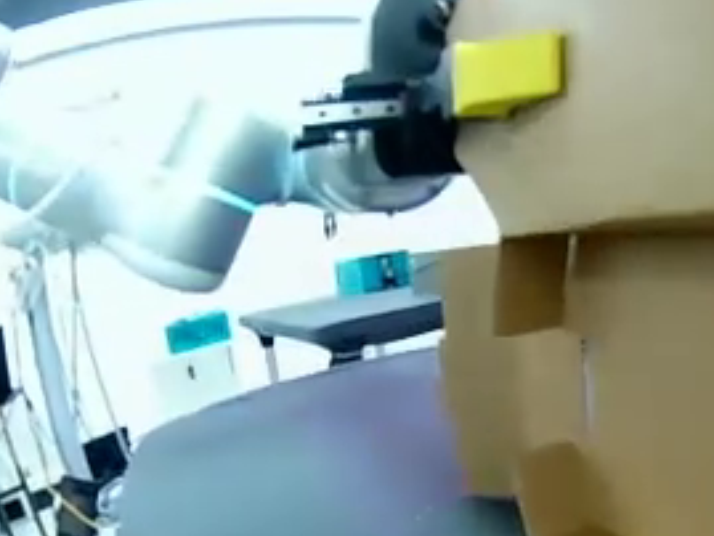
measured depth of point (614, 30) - 13.6 centimetres.
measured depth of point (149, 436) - 58.9 centimetres.
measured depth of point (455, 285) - 27.2 centimetres.
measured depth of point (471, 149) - 22.8 centimetres.
